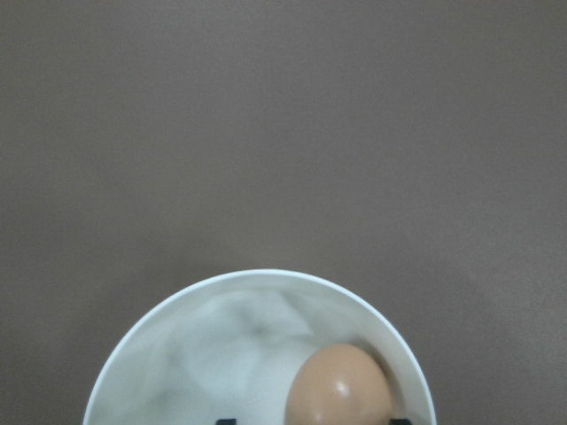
1. From where the camera sits, does pixel (422, 380) lie nearer than pixel (274, 100)?
A) Yes
B) No
A)
2. Checking: how far is pixel (265, 74) from my camera right now?
A) 35.6 centimetres
B) 10.2 centimetres
C) 19.0 centimetres
C)
3. Distance of pixel (84, 334) from camera < 30 centimetres?
A) Yes
B) No
A)
